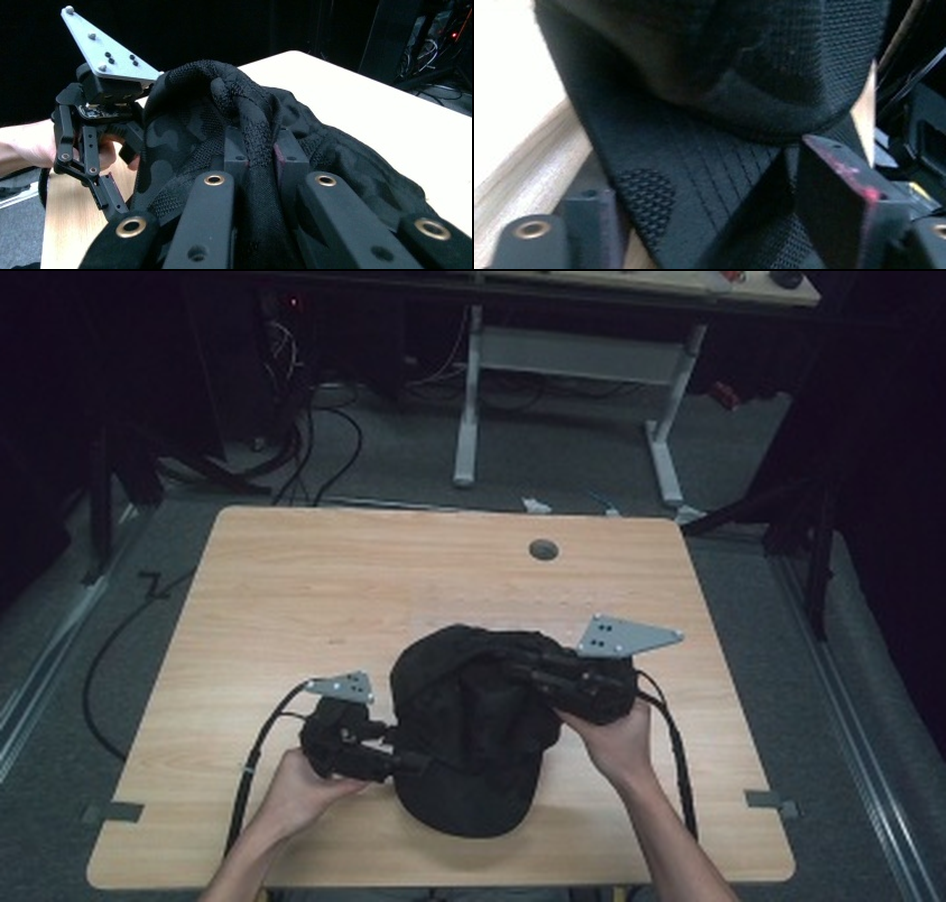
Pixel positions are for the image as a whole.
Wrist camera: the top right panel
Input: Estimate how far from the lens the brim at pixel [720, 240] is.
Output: 0.119 m
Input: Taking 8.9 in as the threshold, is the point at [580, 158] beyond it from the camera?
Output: no
